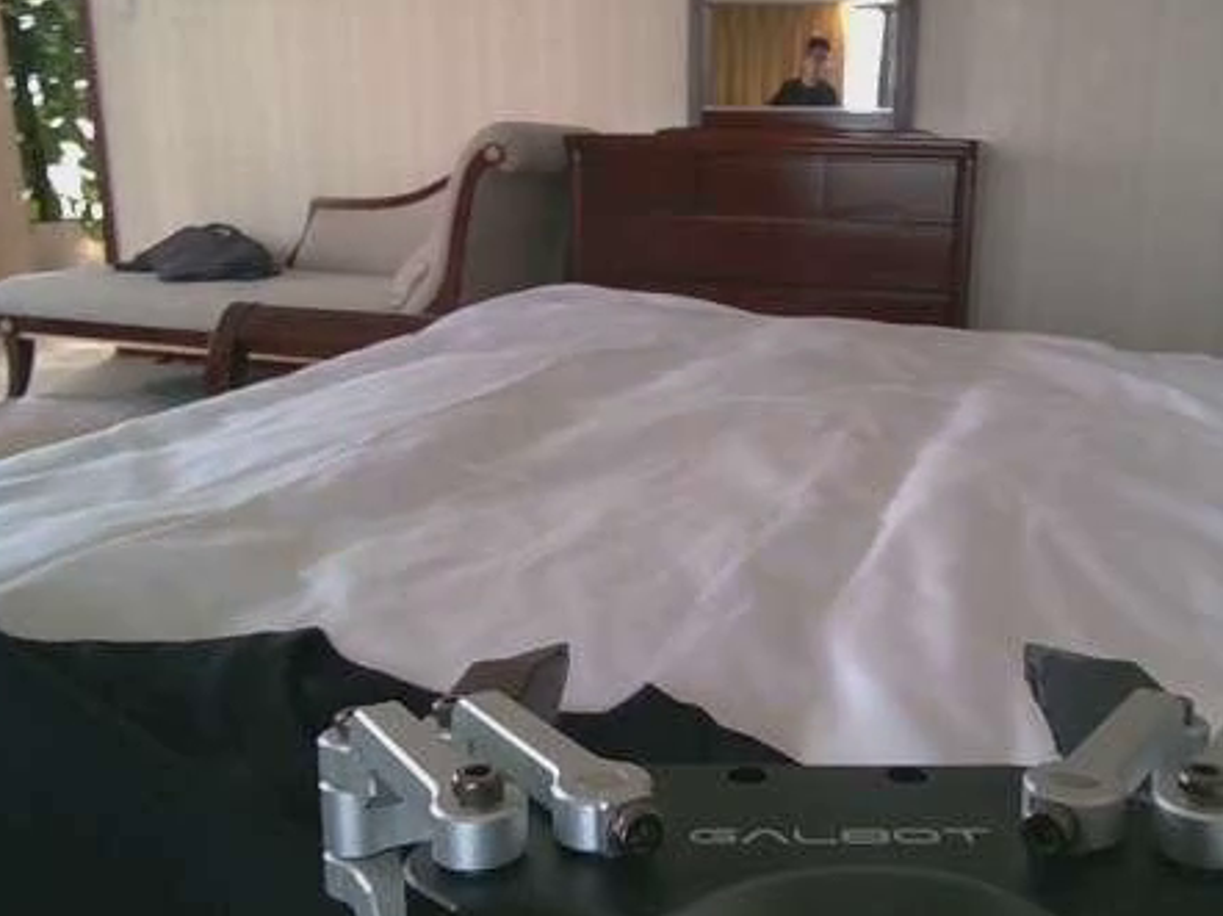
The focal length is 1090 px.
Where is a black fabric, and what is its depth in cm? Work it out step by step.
Location: (217, 250)
Opposite edges: (142, 253), (269, 253)
Apparent size = 269 - 142 = 127 px
Actual size ≈ 43.2 cm
Depth = focal length · actual size / apparent size = 1090 · 43.2 / 127 = 370.8 cm
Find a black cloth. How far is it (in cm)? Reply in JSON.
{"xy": [795, 95], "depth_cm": 331.1}
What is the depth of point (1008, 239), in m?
3.278
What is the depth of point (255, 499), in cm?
66.9
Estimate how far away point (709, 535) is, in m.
0.636
